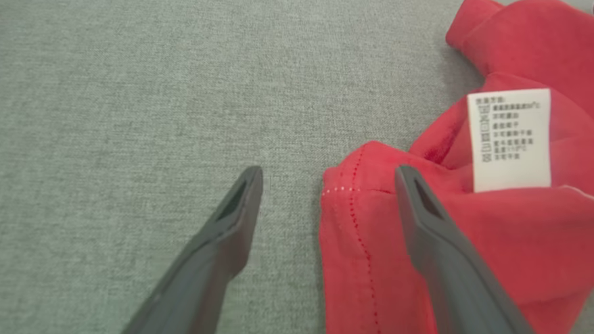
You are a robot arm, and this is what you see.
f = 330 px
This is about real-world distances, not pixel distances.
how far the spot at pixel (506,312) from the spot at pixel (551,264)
Roughly 6.6 cm.
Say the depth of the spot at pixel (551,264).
Roughly 10.3 cm.
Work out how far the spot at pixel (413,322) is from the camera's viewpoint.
Roughly 10.1 cm.
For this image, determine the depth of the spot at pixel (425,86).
Roughly 18.1 cm.
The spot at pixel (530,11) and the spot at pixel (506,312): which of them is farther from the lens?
The spot at pixel (530,11).
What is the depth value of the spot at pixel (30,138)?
Roughly 13.9 cm.
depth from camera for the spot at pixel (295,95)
Roughly 16.6 cm.
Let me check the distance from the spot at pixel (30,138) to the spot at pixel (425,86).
Roughly 19.0 cm.
